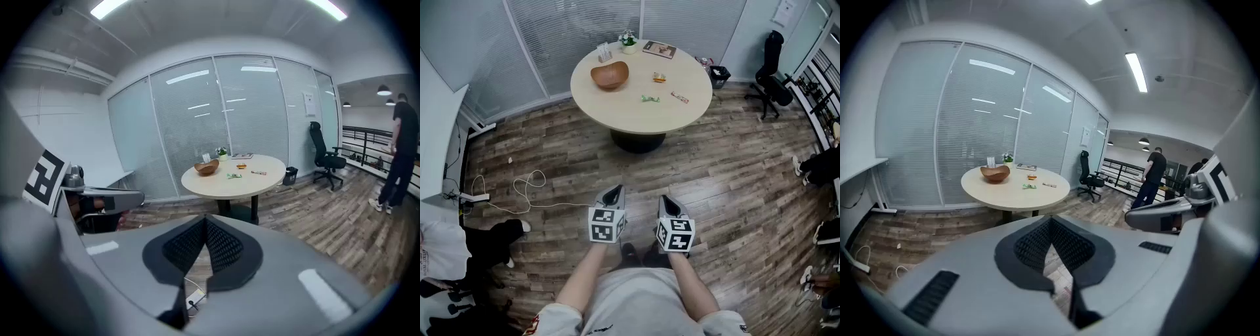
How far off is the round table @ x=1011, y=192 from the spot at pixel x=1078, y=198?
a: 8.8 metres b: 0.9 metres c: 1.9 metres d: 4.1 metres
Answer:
c
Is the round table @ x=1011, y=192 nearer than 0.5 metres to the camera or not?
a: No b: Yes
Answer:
a
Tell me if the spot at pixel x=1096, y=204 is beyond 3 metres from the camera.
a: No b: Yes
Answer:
a
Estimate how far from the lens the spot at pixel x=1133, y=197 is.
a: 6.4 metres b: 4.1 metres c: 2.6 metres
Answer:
c
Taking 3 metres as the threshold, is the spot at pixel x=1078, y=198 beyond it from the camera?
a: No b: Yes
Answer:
a
